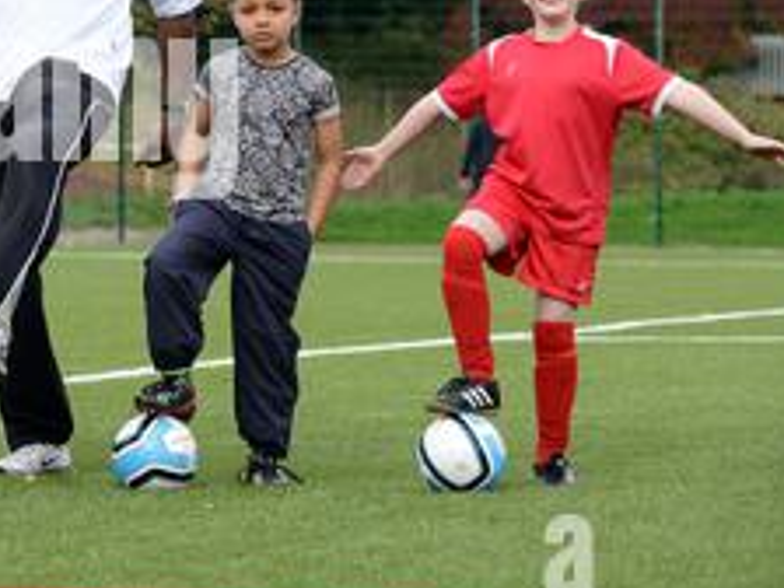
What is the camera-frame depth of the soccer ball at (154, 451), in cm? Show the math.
Edge pixels: (109, 455), (199, 455)
Physical size across the line of sight: about 27.7 cm
Size in the image = 199 - 109 = 90 px
Focal length: about 3310 px
Depth = focal length * physical size / size in the image = 3310 * 27.7 / 90 = 1018.7 cm
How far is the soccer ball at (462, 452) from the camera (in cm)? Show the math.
Edge pixels: (416, 452), (507, 452)
Physical size across the line of sight: about 27.7 cm
Size in the image = 507 - 416 = 91 px
Depth = focal length * physical size / size in the image = 3310 * 27.7 / 91 = 1007.5 cm
